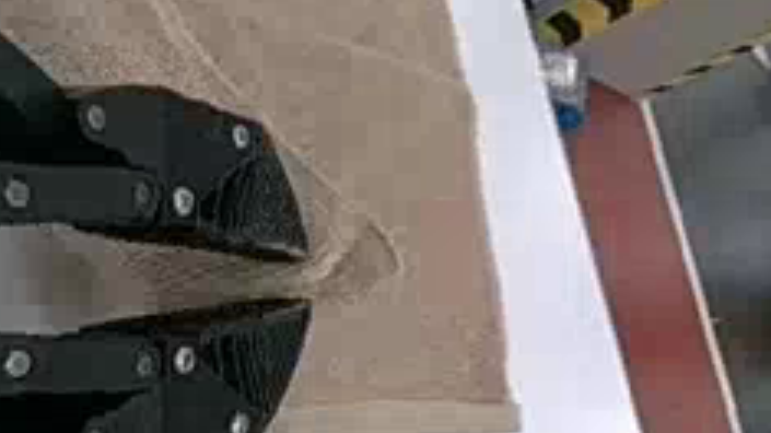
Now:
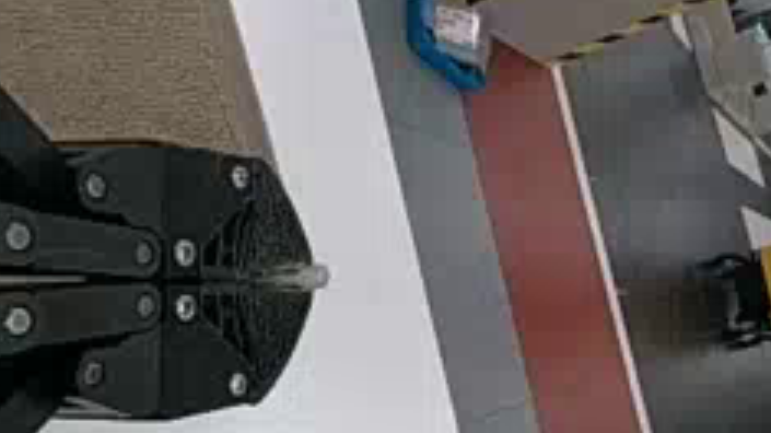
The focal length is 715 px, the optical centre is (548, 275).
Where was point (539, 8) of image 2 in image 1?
[632, 47]
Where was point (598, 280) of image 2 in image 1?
[693, 309]
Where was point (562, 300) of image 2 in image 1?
[660, 330]
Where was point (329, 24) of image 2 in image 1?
[535, 130]
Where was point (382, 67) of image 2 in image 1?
hidden
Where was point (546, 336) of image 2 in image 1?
[646, 367]
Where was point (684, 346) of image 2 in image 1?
out of view
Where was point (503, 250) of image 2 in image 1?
[603, 284]
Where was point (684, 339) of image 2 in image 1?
out of view
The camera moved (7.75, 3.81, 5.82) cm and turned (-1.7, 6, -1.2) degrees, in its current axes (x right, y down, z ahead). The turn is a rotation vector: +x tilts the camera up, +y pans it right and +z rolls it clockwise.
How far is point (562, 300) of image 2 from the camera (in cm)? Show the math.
Same point in image 1: (660, 330)
Lens distortion: small
Without the rotation = (660, 330) rotated by (1.7, -6, 1.2) degrees = (583, 310)
Disparity in x = 583 - 562 = 21 px
Pixels from centre = 583 - 548 = 35 px
Depth = (focal length * move right - pixels from centre * move ahead) / disparity = (715 * 7.75 - 35 * 5.82) / 21 = (5541.25 - 203.7) / 21 = 5337.55 / 21 = 254.2 cm
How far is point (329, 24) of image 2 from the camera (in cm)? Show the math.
Same point in image 1: (535, 130)
Lens distortion: small
Without the rotation = (535, 130) rotated by (1.7, -6, 1.2) degrees = (463, 106)
Disparity in x = 463 - 329 = 134 px
Pixels from centre = 463 - 548 = -85 px
Depth = (focal length * move right - pixels from centre * move ahead) / disparity = (715 * 7.75 - (-85) * 5.82) / 134 = (5541.25 - (-494.7)) / 134 = 6035.95 / 134 = 45.0 cm
